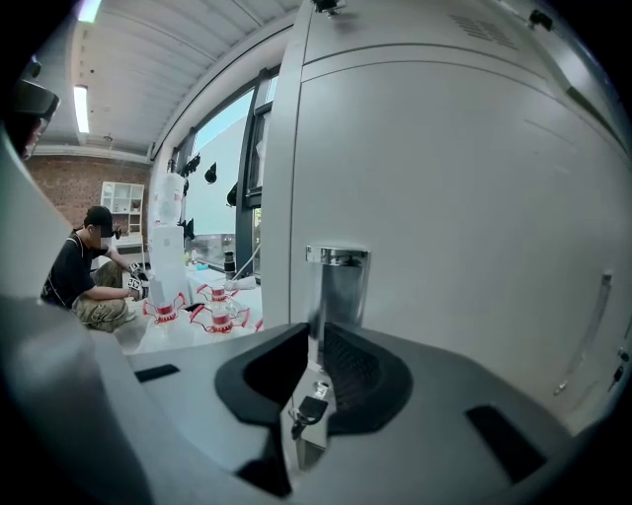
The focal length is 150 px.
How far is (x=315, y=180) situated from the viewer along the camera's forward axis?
0.345 feet

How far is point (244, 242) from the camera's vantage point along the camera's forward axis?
112.8 centimetres

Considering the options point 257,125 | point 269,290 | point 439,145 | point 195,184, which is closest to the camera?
point 439,145

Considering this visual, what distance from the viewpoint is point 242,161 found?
1023 mm

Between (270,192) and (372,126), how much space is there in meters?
0.098

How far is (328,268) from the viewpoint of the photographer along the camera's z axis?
98mm

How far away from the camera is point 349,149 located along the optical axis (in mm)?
96

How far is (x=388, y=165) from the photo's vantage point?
88 mm

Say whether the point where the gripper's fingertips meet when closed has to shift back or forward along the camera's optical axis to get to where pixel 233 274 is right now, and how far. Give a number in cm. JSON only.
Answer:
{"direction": "forward", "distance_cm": 103.1}

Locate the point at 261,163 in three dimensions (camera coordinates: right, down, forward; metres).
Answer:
(-0.439, -0.691, 1.051)

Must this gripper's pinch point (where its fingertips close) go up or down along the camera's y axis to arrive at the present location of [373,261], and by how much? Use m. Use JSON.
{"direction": "up", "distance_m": 0.045}

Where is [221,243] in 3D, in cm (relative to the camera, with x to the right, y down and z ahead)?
(-94.7, -6.3, 134.3)

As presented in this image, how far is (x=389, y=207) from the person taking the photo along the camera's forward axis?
0.292ft

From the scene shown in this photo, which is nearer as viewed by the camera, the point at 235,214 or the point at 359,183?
the point at 359,183

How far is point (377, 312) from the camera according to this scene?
0.094 metres

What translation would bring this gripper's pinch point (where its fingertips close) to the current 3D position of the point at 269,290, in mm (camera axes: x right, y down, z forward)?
(-34, -17, 18)

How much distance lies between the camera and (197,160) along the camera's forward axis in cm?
153.0

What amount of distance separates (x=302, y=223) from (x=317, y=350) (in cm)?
9.8

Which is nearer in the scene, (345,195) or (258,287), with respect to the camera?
(345,195)

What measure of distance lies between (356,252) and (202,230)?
6.503ft

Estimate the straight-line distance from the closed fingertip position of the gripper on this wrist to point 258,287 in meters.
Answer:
1.025

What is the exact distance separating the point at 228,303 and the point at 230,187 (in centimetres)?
107.9

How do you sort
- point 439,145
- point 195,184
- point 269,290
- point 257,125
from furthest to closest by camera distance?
point 195,184 → point 257,125 → point 269,290 → point 439,145

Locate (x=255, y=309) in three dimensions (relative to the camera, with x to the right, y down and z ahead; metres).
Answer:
(-0.309, 0.305, 0.694)

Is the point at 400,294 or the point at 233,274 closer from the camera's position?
the point at 400,294

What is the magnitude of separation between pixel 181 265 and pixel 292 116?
1488 millimetres
